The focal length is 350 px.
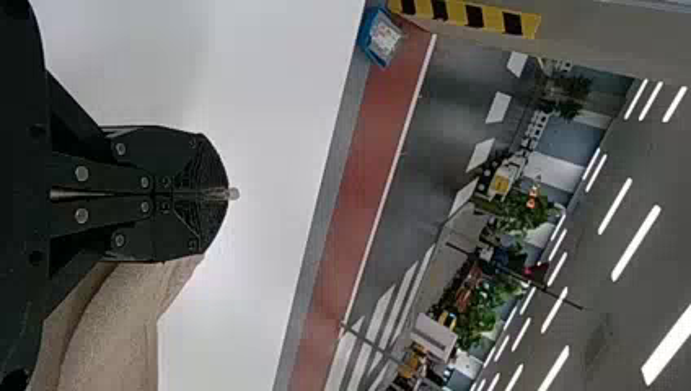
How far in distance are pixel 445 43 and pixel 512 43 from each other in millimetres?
1090

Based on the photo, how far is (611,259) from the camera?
19.366 feet

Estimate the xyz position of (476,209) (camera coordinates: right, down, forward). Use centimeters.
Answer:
(318.7, 37.4, 858.1)

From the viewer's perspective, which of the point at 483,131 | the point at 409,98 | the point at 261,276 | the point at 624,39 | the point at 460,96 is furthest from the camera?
the point at 483,131

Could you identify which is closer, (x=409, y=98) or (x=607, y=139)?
(x=409, y=98)

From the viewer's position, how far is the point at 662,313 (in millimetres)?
3616

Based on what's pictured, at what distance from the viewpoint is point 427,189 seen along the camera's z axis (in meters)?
4.629

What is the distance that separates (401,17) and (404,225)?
2.667 metres

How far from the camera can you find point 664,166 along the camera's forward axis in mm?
5530

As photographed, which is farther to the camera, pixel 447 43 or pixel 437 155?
pixel 437 155

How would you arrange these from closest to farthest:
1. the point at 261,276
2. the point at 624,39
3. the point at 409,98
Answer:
the point at 261,276 < the point at 624,39 < the point at 409,98

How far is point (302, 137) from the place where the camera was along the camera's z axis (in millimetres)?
454

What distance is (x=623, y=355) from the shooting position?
157.93 inches

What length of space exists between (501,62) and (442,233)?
3204 mm

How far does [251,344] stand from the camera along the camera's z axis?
0.554 meters

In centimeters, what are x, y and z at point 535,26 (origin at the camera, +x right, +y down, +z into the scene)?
(88.6, -78.2, 163.3)

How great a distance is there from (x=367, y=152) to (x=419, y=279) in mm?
4703

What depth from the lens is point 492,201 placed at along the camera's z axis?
845.9cm

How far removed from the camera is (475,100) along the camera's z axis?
4947mm

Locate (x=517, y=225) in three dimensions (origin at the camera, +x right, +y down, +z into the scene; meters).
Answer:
(4.109, 0.758, 8.414)

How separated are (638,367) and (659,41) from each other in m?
3.680

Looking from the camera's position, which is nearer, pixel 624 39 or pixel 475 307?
pixel 624 39

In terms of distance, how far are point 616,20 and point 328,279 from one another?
2423 millimetres
